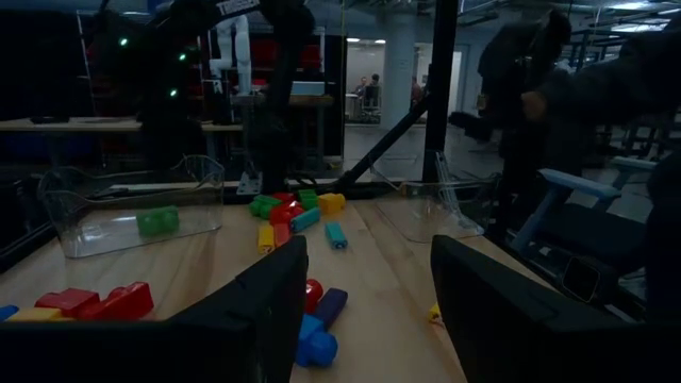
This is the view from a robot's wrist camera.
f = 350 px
Query: which way in the cam pic up or down so the jaws face the red block at <129, 303>
Result: down
Query: L/R offset to the red block at <129, 303> from the tips? (Unit: mm)
Result: 239 to the left
Query: Along the line the hand is pointing, how far ahead of the fingertips does the red block at <129, 303> lie? (Unit: mm)
Result: 206
